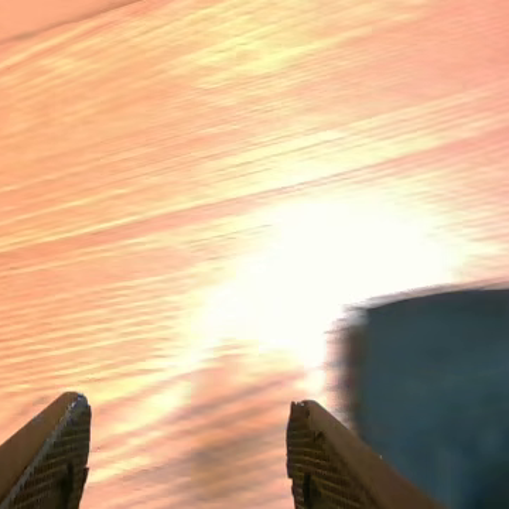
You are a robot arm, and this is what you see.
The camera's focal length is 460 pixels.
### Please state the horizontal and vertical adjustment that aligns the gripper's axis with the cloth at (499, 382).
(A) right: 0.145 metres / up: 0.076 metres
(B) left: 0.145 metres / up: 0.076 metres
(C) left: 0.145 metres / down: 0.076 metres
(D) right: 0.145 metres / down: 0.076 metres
(D)

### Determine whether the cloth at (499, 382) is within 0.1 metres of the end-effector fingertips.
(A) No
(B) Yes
(A)

